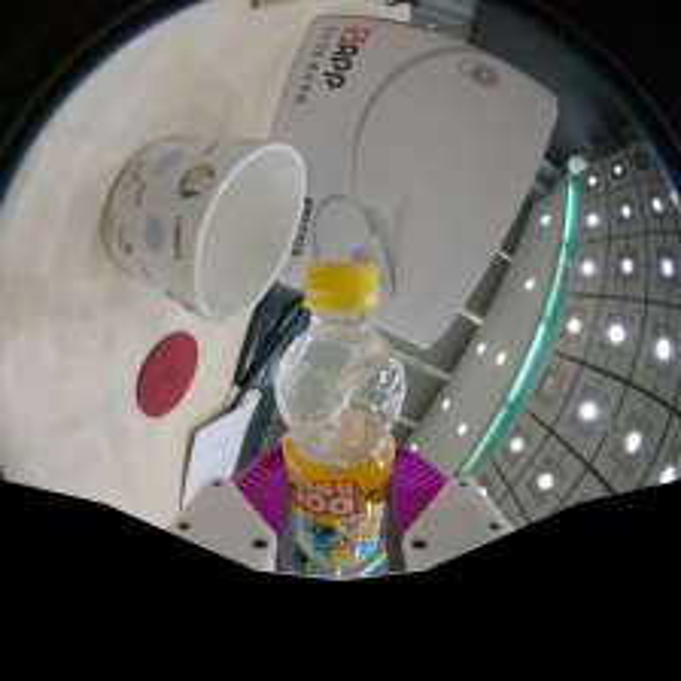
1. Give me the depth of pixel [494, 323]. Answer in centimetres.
415.9 centimetres
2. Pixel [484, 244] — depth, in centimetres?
18.2 centimetres
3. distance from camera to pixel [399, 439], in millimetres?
6036 millimetres
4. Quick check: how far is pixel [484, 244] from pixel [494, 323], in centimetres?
475.6 centimetres
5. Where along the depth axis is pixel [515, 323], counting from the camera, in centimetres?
340.8 centimetres
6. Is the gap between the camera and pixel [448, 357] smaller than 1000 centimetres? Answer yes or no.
yes
